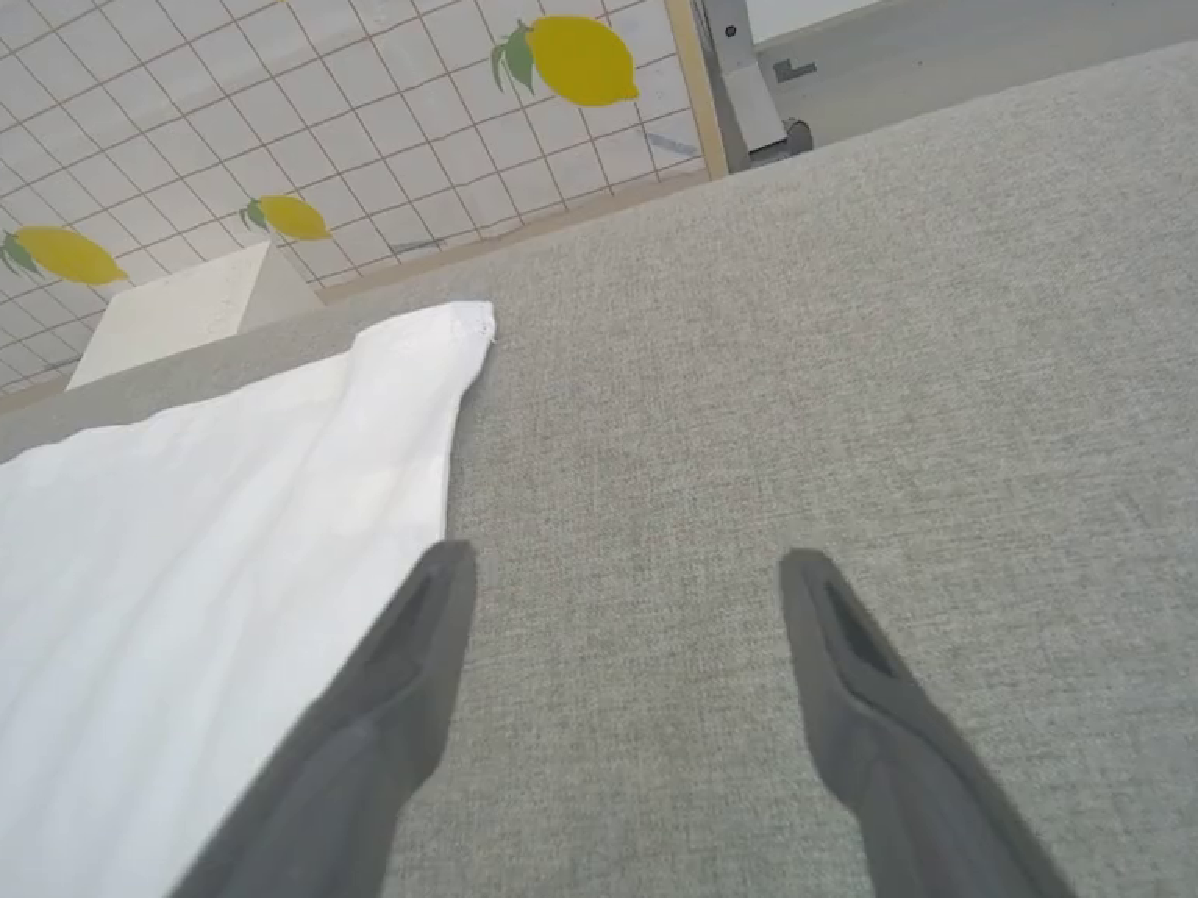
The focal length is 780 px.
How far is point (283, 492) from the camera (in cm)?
22.4
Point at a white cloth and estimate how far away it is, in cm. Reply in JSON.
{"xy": [69, 641], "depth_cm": 22.0}
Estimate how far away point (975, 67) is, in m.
0.812
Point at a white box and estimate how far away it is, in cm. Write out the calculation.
Location: (185, 311)
Endpoints: (89, 341), (298, 272)
Size in pixels = √((298 − 89)² + (341 − 272)²) = 220 px
True size ≈ 24.5 cm
Depth = focal length × true size / size in pixels = 780 × 24.5 / 220 = 86.9 cm
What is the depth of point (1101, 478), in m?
0.152
